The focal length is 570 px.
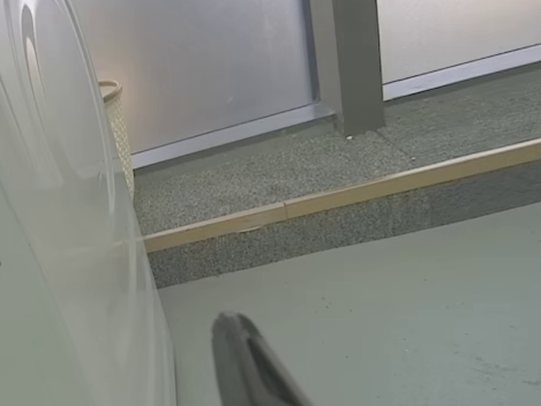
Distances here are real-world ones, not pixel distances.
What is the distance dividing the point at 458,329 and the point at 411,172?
30.6cm

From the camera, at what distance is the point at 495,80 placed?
4.592 ft

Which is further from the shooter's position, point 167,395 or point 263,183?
point 263,183

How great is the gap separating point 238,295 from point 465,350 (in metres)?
0.357

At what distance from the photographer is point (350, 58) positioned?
121.0 cm

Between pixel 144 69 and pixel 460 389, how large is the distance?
0.867 m

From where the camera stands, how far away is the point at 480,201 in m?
1.124

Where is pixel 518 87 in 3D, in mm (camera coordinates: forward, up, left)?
(1336, 227, -476)

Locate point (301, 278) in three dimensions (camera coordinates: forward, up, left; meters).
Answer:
(1.044, -0.133, -0.050)

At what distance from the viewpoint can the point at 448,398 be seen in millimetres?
759

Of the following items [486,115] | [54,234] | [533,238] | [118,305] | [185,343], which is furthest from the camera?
[486,115]

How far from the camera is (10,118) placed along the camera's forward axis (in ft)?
0.988

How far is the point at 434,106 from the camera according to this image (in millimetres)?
1335

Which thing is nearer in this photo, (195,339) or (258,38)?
(195,339)

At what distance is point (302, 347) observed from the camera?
875 millimetres

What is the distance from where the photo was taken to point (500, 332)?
0.861 meters

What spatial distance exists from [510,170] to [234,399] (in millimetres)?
1093

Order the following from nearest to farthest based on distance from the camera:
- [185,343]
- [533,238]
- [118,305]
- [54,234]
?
[54,234], [118,305], [185,343], [533,238]

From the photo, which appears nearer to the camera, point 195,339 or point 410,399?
point 410,399

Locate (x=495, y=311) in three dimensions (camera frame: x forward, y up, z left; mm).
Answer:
(903, -156, -304)

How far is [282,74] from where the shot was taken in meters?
1.331

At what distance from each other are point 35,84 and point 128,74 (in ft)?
2.978

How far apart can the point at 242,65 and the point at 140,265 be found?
71.1 cm
